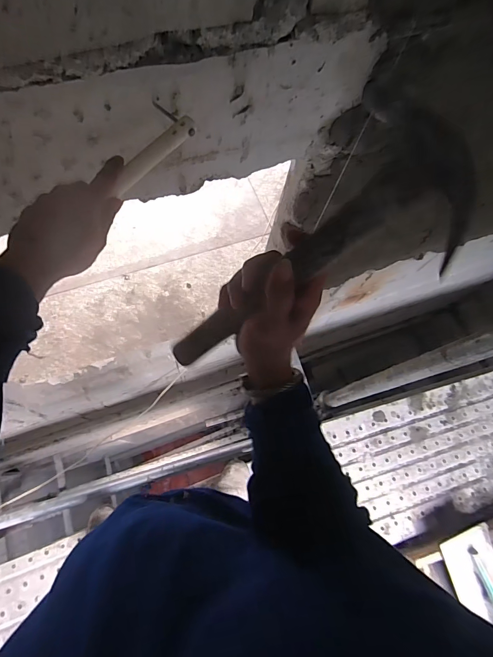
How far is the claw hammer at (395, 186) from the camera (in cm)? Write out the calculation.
Edges: (394, 87), (187, 365)
Actual size across the view ≈ 30.7 cm
Size in pixels = √((394 − 187)² + (365 − 87)²) = 347 px
Focal length ≈ 370 px
Distance = focal length × actual size / size in pixels = 370 × 30.7 / 347 = 32.7 cm
